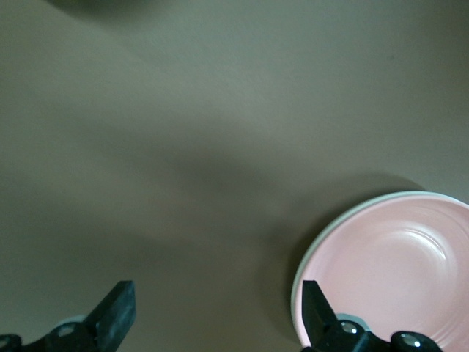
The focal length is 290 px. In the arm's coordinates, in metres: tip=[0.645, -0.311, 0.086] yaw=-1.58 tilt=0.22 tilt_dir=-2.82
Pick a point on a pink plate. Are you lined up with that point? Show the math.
Pink plate: pixel (388, 264)
Where the gripper would land: (217, 217)
Gap right in the image ≈ 0.161 m
Gap up in the image ≈ -0.053 m
Image right, in the arm's axes = (cos(yaw), sin(yaw)) = (cos(-1.58), sin(-1.58)) = (-0.009, -1.000)
Image up, in the arm's axes = (-sin(yaw), cos(yaw)) = (1.000, -0.009)
Move = gap right × image right + gap up × image up = 0.161 × (-0.009, -1.000) + (-0.053) × (1.000, -0.009) = (-0.054, -0.161) m
Target = tip + move = (0.645, -0.311) + (-0.054, -0.161) = (0.591, -0.472) m
Length of the move = √((-0.054)² + (-0.161)²) = 0.170 m
Lined up (within 0.02 m)? 0.170 ≥ 0.02, so no
